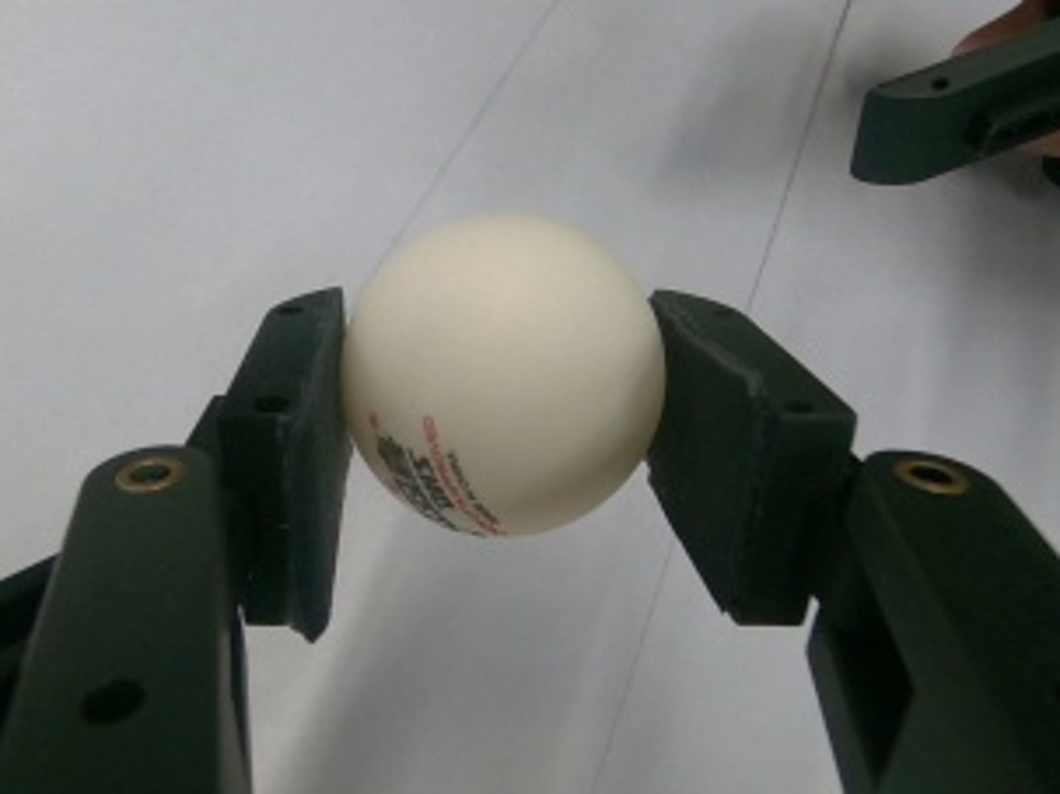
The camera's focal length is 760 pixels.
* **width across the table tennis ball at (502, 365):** 3.5 cm
